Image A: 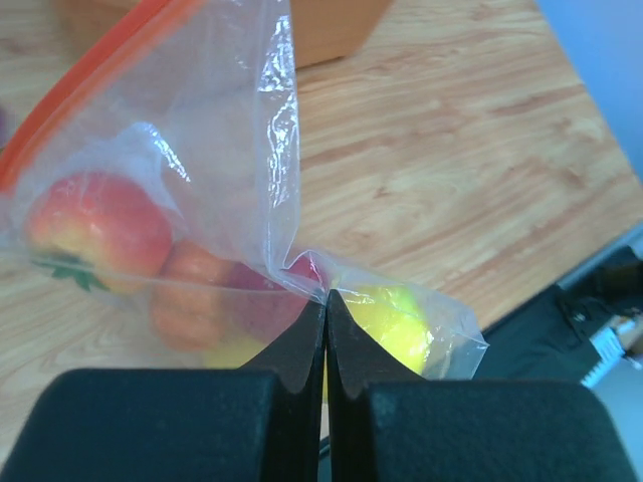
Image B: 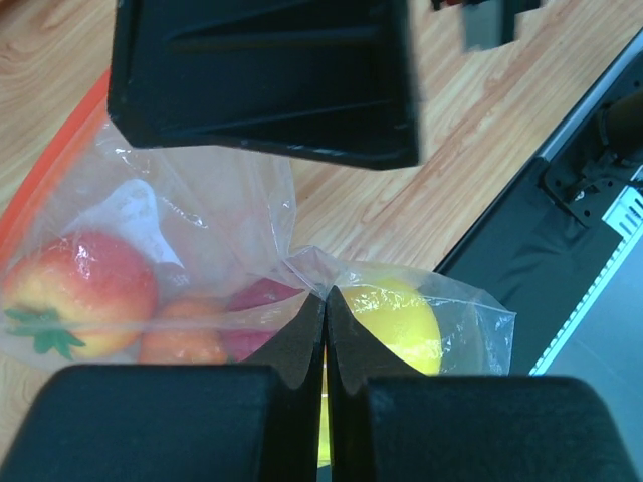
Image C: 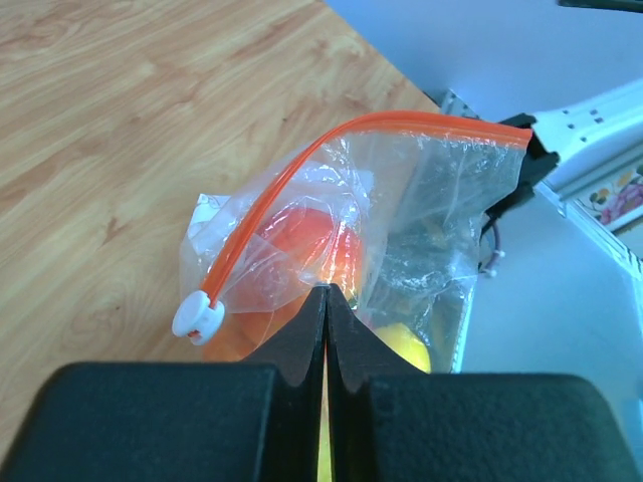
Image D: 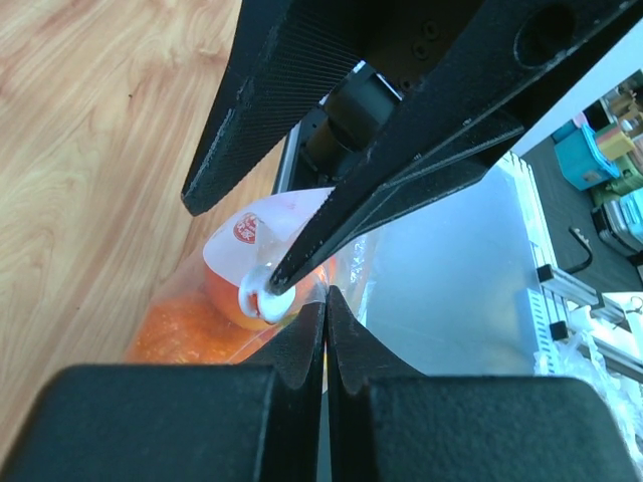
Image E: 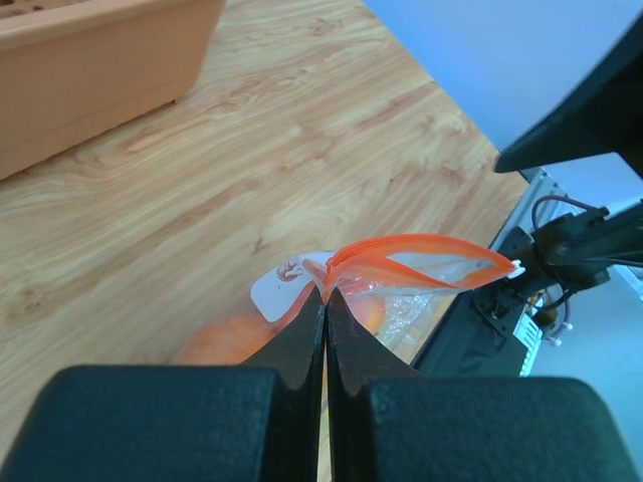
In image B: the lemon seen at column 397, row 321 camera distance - 8.5 inches.
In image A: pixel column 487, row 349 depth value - 18.2 inches.
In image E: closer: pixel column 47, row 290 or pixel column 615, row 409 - Pixel column 47, row 290.
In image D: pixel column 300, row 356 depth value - 3.3 inches.
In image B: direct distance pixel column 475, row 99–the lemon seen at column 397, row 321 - 9.7 inches.
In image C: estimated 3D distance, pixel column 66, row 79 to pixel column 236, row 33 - 8.2 inches.
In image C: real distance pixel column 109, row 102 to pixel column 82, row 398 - 14.7 inches.
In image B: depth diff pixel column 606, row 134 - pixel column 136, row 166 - 2.3 inches.
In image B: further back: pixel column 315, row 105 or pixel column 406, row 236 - Pixel column 406, row 236.
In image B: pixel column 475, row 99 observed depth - 14.1 inches.
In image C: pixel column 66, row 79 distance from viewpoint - 12.7 inches.
